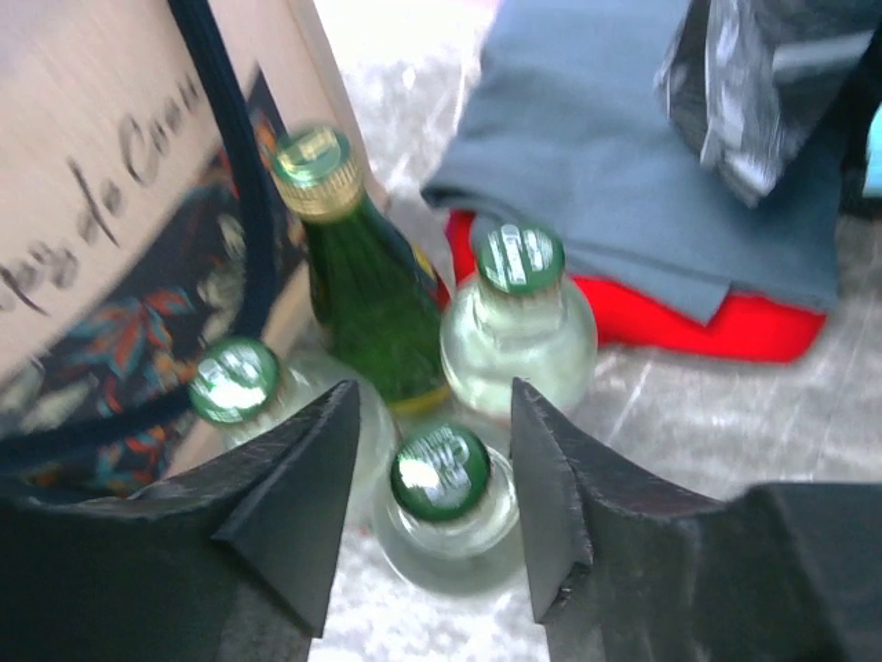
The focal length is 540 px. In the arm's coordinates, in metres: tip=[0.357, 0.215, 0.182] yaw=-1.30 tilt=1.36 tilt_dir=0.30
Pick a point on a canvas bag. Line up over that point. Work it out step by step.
Canvas bag: pixel (124, 251)
Where the gripper would land: (482, 503)
Error right in the picture ≈ -0.112 m
Error up in the picture ≈ 0.059 m
Picture right, in the arm's axes = (cos(yaw), sin(yaw)) = (cos(-1.30), sin(-1.30)) = (0.267, -0.964)
Picture up, in the arm's axes = (-sin(yaw), cos(yaw)) = (0.964, 0.267)
Move = error right * picture right + error up * picture up = -0.112 * (0.267, -0.964) + 0.059 * (0.964, 0.267) = (0.027, 0.124) m
New position = tip + move = (0.357, 0.215) + (0.027, 0.124) = (0.384, 0.339) m
Length of the move = sqrt(0.027^2 + 0.124^2) = 0.127 m
Already lined up (within 0.02 m)? 0.127 >= 0.02, so no
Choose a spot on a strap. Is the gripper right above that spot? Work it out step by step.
Strap: pixel (25, 451)
Where the gripper would land: (482, 503)
Error right in the picture ≈ -0.129 m
Error up in the picture ≈ -0.011 m (measured in the arm's xy plane; from this camera angle, the point appears above the landing spot)
Picture right, in the arm's axes = (cos(yaw), sin(yaw)) = (cos(-1.30), sin(-1.30)) = (0.267, -0.964)
Picture up, in the arm's axes = (-sin(yaw), cos(yaw)) = (0.964, 0.267)
Move = error right * picture right + error up * picture up = -0.129 * (0.267, -0.964) + (-0.011) * (0.964, 0.267) = (-0.045, 0.121) m
New position = tip + move = (0.357, 0.215) + (-0.045, 0.121) = (0.312, 0.336) m
Length of the move = sqrt((-0.045)^2 + 0.121^2) = 0.129 m
Lined up (within 0.02 m)? 0.129 >= 0.02, so no
